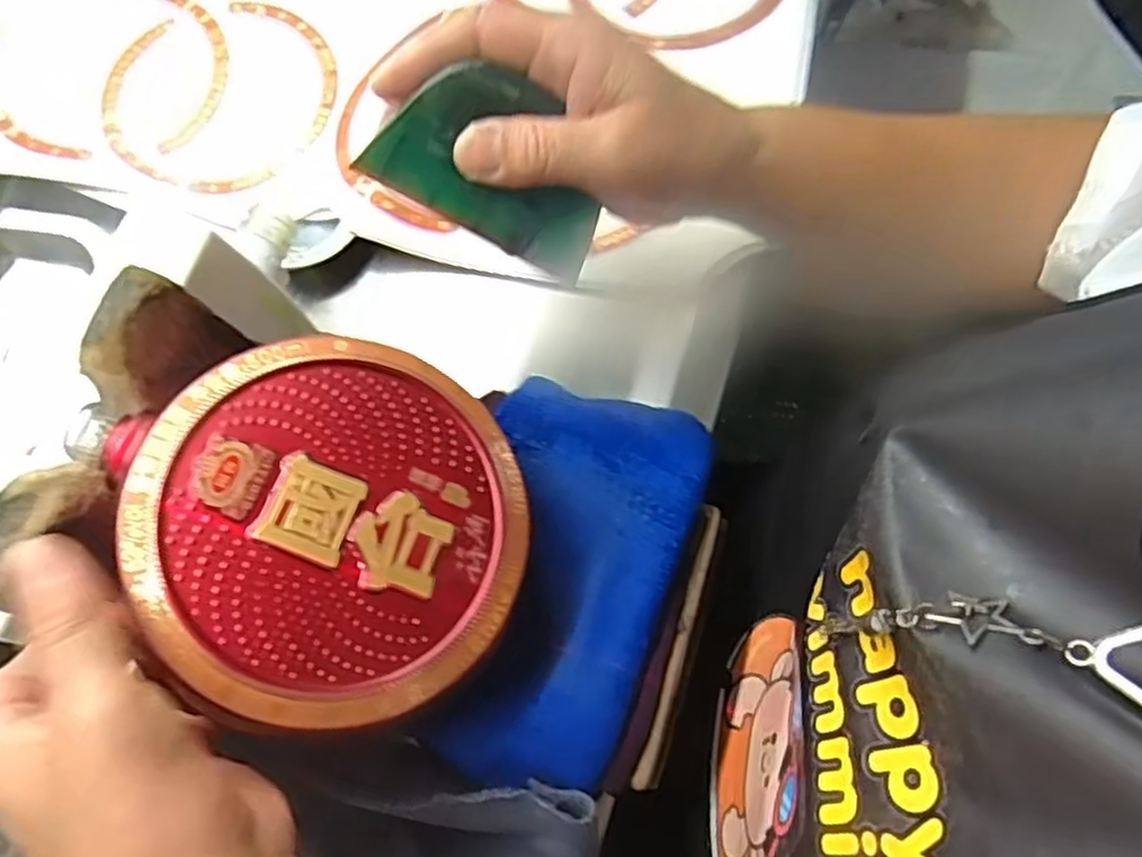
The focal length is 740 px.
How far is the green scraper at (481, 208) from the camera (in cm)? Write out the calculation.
Edge pixels: (380, 129), (591, 245)
Physical size ≈ 9.1 cm
Apparent size = √((591 − 380)² + (245 − 129)²) = 241 px
Depth = focal length × physical size / apparent size = 740 × 9.1 / 241 = 27.9 cm
